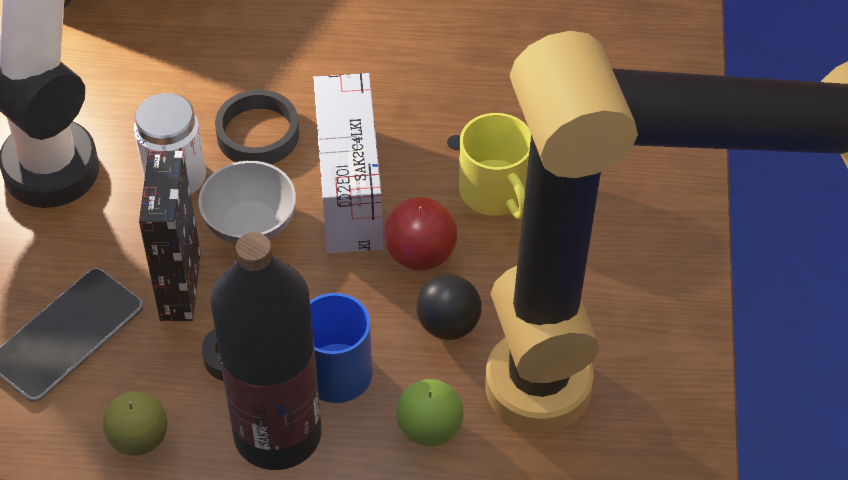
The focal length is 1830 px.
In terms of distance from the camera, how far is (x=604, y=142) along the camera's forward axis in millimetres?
1476

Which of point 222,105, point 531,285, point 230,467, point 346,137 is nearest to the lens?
point 531,285

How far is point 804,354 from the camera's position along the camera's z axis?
264.7 centimetres

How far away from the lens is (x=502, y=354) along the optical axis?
183.1 centimetres

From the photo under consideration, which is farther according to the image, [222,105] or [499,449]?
[222,105]

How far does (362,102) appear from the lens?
1.946 m

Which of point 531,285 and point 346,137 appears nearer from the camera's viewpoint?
point 531,285

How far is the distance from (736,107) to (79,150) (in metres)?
0.779

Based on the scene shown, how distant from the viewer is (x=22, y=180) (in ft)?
6.446

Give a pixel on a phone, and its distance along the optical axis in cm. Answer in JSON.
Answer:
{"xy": [66, 334], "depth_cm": 187.9}

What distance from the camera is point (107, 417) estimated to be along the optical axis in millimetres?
1774

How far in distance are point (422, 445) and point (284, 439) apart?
13.8 cm

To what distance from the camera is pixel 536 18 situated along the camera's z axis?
7.059 feet

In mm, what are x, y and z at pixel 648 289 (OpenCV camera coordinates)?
(235, 52, 1921)

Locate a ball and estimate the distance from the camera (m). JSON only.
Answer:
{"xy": [449, 307], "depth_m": 1.834}

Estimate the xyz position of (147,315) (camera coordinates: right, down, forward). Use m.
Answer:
(-0.287, 0.078, 1.903)

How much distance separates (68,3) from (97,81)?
0.129 meters

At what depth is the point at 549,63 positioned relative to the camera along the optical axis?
4.846 ft

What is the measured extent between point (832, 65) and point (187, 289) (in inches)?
58.39
